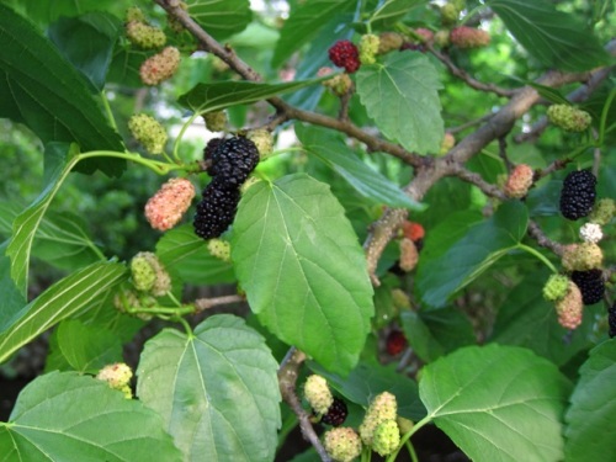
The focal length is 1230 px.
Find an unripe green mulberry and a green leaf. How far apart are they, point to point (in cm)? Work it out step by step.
Unripe green mulberry: at (377, 415), depth: about 41.7 cm
Green leaf: at (303, 269), depth: about 41.4 cm
Offset in the image plane: about 5.6 cm
Depth offset = 41.7 - 41.4 = 0.3 cm
Total distance = sqrt(offset in the image plane^2 + depth offset^2) = sqrt(5.6^2 + 0.3^2) = 5.6 cm
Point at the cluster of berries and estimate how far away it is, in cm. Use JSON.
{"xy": [224, 184], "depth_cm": 43.0}
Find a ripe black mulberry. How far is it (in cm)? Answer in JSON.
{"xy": [578, 195], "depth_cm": 47.6}
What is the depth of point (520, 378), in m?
0.433
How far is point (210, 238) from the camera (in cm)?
45.2
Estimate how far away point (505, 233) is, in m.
0.501
